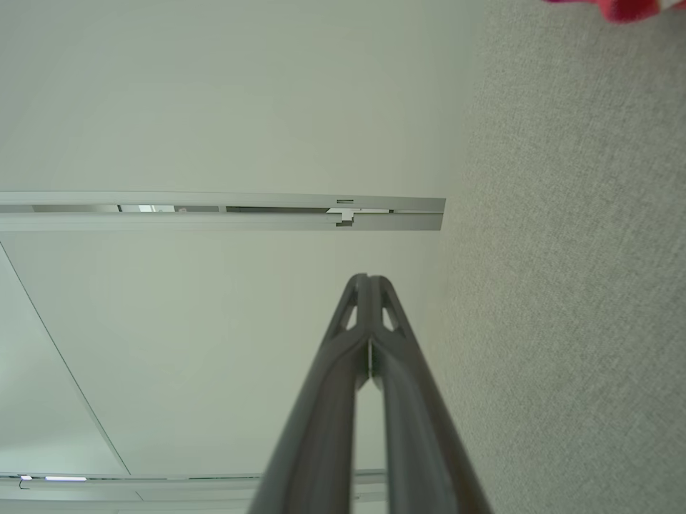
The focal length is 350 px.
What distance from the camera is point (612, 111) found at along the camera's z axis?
158 mm

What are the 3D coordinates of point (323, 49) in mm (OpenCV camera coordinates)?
(-29, -309, 522)

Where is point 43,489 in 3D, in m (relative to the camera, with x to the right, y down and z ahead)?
(-0.868, 0.676, 1.018)

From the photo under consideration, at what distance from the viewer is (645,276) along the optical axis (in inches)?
5.63

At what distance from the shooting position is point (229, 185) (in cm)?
62.4

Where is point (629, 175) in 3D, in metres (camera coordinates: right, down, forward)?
(0.128, -0.036, 0.150)

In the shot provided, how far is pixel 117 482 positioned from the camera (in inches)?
40.70

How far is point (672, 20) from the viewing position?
12.6 centimetres

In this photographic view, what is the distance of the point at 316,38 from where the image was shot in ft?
1.693

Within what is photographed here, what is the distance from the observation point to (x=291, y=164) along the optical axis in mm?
604

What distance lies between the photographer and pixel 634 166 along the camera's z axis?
0.147m

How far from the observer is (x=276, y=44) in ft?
1.697
